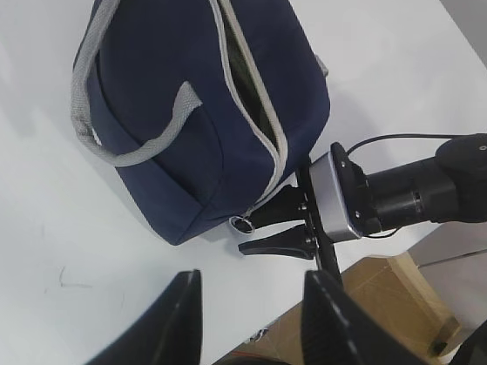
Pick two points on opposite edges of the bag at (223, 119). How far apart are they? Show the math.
True span ≈ 21.7 cm
Opposite edges: (72, 119), (327, 119)
Span in the image = 327 − 72 = 255 px
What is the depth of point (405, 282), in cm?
156.3
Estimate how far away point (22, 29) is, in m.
0.492
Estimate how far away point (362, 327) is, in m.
0.086
